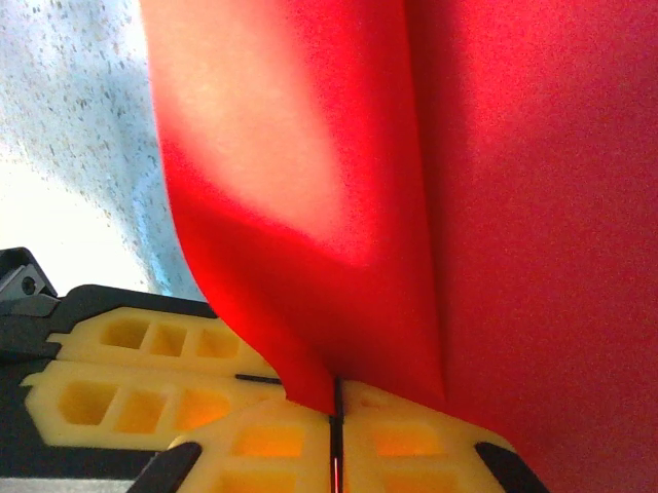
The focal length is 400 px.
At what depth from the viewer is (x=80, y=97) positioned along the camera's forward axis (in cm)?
14.7

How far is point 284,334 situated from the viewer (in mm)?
76

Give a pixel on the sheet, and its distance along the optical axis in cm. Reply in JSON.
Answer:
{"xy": [514, 205], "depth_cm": 5.7}

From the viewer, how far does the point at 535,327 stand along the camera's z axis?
0.062m

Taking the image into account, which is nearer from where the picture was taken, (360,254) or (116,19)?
(360,254)

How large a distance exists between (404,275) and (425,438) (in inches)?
1.11

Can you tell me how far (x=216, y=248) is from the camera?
71 mm

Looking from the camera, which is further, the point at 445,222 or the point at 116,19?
the point at 116,19

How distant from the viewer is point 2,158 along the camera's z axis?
0.921 ft

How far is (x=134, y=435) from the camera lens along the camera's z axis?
0.259ft

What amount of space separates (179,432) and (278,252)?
0.045 m

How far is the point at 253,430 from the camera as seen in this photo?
6.9 cm

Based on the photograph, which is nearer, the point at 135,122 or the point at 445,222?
the point at 445,222

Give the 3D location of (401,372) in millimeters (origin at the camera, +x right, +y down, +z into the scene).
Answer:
(13, 23, 75)

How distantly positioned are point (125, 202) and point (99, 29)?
6.0 centimetres

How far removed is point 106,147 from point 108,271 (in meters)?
0.079

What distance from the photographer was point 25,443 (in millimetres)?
73

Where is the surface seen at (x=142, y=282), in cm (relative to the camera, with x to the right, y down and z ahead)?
(-8.2, 1.4, 17.4)
